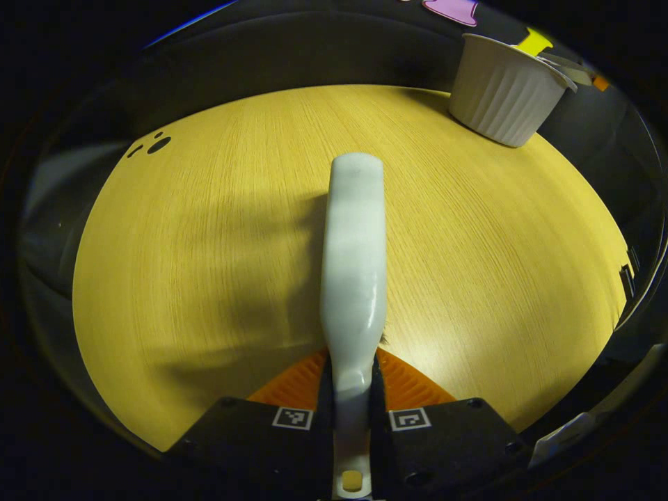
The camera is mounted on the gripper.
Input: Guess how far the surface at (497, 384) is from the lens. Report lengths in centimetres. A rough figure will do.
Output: about 11 centimetres
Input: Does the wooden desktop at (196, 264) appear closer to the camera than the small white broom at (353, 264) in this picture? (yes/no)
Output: no
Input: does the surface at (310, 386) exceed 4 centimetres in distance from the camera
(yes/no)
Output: yes
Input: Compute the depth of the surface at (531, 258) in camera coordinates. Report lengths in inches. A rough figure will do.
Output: about 6 inches
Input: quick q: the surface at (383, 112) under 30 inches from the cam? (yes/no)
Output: yes
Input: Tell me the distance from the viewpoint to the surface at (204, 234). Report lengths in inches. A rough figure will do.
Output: about 7 inches
